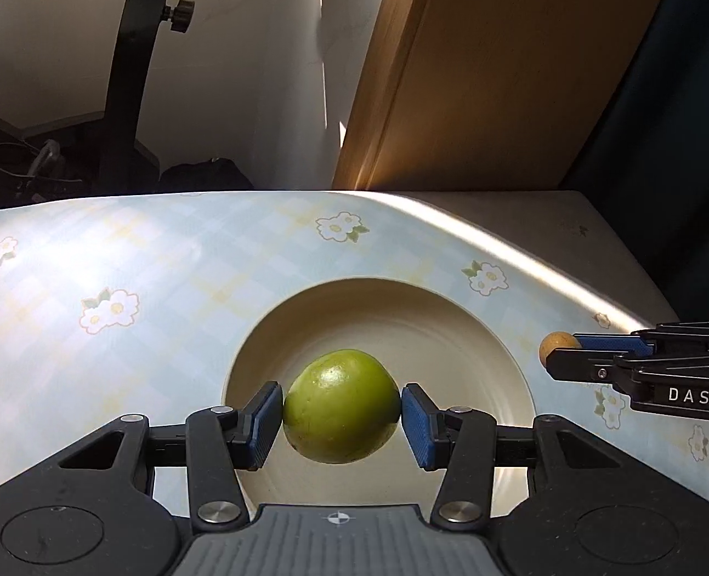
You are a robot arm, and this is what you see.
> How far is the spot at (363, 36) located from the cream plate at (391, 324)? A rough figure will do.
approximately 12 inches
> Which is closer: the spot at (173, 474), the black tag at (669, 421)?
can't see any black tag
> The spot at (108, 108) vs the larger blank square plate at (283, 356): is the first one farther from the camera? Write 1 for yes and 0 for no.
not in this picture
> How far into the scene is the pale blue flowered cloth at (73, 280), counting from the camera? A rough figure will do.
approximately 10 inches
> Find the green apple and give the pixel.
(340, 406)
